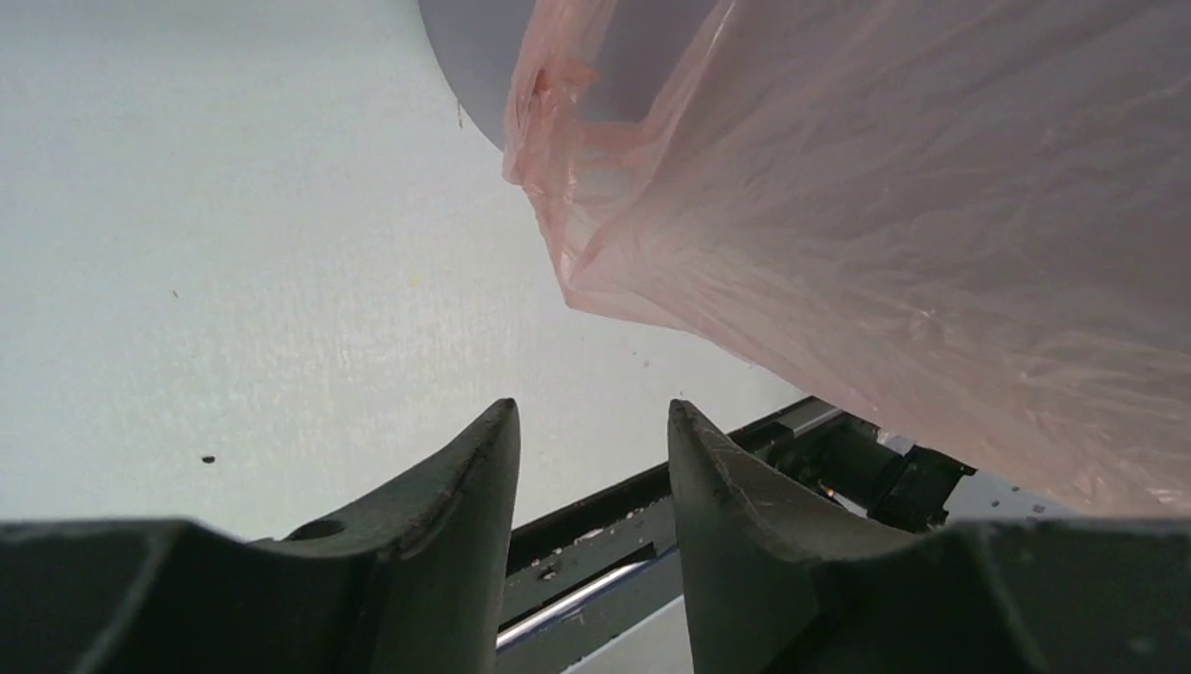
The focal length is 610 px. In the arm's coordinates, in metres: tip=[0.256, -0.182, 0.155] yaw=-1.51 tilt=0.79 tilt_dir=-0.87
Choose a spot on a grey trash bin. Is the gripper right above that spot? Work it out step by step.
Grey trash bin: at (471, 56)
Where the gripper would land: (374, 266)
Gap right in the picture ≈ 0.050 m
Gap up in the picture ≈ 0.080 m
Picture right, in the arm's axes = (cos(yaw), sin(yaw)) = (cos(-1.51), sin(-1.51)) = (0.061, -0.998)
Picture up, in the arm's axes = (-sin(yaw), cos(yaw)) = (0.998, 0.061)
Move = gap right × picture right + gap up × picture up = 0.050 × (0.061, -0.998) + 0.080 × (0.998, 0.061) = (0.083, -0.045) m
New position = tip + move = (0.256, -0.182) + (0.083, -0.045) = (0.339, -0.227) m
Distance to move = √(0.083² + (-0.045)²) = 0.094 m
Lined up (within 0.02 m)? 0.094 ≥ 0.02, so no
